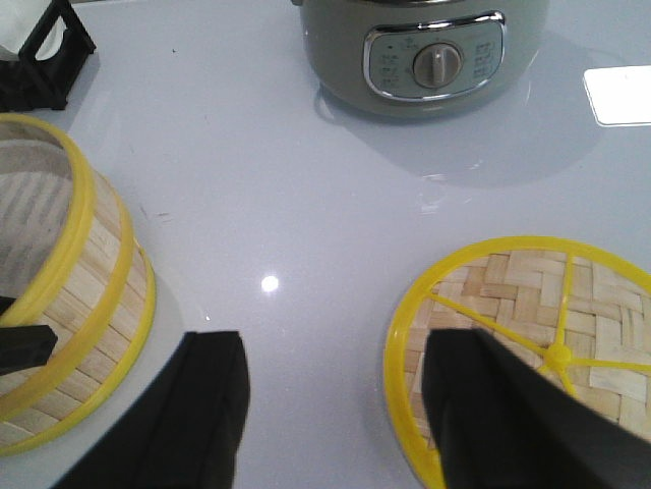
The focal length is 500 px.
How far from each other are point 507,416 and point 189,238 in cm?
41.7

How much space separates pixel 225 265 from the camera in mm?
447

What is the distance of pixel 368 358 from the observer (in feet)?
1.257

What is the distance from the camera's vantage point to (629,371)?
319 mm

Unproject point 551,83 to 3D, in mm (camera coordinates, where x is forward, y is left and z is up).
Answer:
(525, -239, 155)

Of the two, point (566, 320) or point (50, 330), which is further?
point (566, 320)

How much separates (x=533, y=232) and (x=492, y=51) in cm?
15.9

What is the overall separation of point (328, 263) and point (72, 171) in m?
0.209

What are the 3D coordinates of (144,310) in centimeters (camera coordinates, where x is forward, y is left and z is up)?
(41.1, 14.5, -6.3)

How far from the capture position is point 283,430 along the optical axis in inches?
14.16

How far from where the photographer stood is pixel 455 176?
47.1 cm

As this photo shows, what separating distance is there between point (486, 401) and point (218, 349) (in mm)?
50

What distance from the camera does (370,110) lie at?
501 mm

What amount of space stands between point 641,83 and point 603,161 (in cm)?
11.9

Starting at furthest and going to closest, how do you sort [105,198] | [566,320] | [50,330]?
[105,198] > [566,320] > [50,330]

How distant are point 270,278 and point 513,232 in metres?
0.212

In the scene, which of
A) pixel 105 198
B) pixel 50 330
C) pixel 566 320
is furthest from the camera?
pixel 105 198

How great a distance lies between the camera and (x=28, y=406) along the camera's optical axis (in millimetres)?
329

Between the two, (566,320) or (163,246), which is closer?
(566,320)

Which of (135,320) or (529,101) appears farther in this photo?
(529,101)

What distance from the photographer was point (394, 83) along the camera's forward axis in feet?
1.478

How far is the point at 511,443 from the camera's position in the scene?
0.078 meters

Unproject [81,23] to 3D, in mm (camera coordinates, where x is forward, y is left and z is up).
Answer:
(643, 305, 265)
